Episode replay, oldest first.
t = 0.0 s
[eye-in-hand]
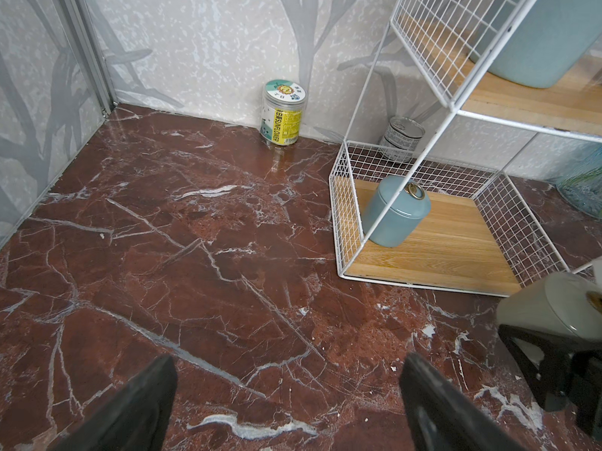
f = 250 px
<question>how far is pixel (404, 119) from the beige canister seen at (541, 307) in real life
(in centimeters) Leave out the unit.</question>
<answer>41.3</answer>
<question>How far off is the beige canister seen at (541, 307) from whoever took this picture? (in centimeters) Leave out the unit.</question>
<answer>26.9</answer>
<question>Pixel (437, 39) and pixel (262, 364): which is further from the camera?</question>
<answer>pixel (262, 364)</answer>
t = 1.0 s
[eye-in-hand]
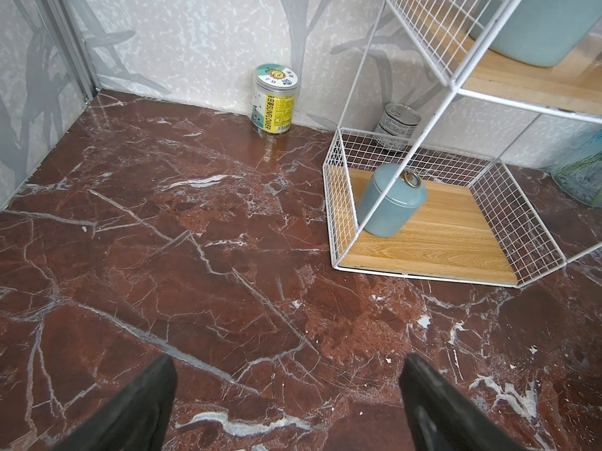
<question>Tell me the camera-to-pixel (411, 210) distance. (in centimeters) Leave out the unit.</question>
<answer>34.0</answer>
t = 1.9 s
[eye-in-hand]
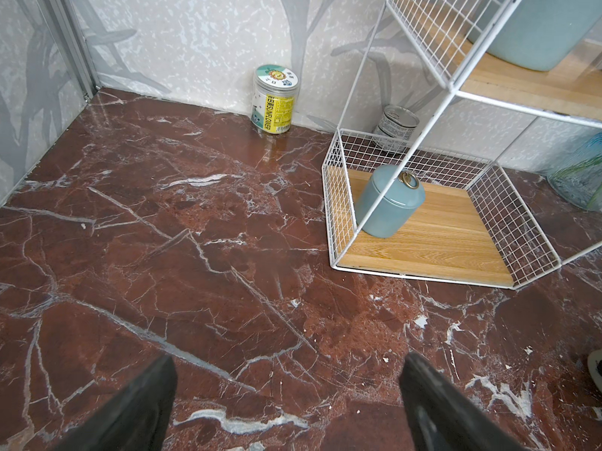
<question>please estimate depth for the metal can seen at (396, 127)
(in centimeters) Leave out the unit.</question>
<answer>51.3</answer>
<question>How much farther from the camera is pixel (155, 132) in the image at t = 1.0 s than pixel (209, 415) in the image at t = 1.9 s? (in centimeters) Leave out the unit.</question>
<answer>18.5</answer>
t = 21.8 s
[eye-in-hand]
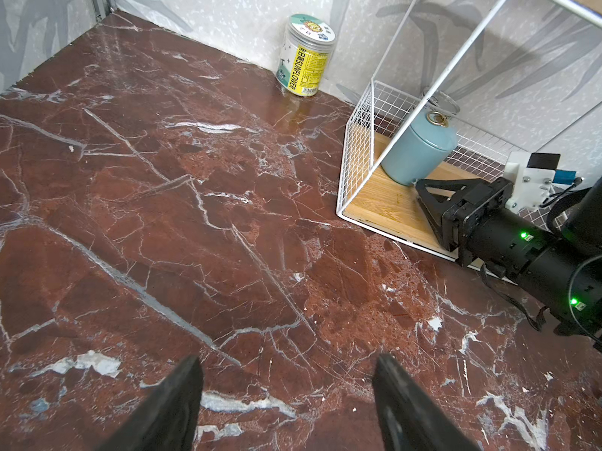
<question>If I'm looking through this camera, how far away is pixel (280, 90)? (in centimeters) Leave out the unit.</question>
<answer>44.1</answer>
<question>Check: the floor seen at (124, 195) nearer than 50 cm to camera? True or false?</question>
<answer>true</answer>
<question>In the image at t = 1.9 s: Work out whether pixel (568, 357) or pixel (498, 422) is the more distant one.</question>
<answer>pixel (568, 357)</answer>
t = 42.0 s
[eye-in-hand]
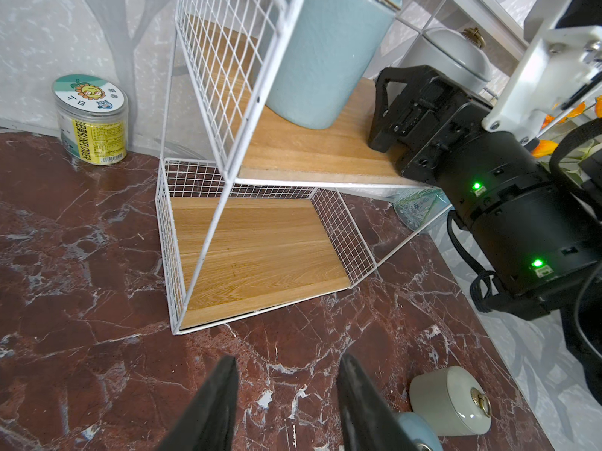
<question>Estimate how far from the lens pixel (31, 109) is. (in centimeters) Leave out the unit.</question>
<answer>34.1</answer>
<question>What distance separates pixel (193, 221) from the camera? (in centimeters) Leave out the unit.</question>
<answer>37.9</answer>
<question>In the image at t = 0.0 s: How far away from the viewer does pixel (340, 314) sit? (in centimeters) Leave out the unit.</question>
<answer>33.7</answer>
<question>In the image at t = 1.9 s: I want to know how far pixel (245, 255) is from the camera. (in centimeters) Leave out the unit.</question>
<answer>33.8</answer>
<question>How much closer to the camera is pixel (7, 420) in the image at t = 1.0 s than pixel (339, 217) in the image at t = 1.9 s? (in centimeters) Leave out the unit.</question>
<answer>20.0</answer>
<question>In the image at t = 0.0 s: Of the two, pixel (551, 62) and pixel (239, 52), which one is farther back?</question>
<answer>pixel (239, 52)</answer>
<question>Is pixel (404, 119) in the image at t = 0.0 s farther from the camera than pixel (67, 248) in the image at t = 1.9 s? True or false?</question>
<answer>true</answer>
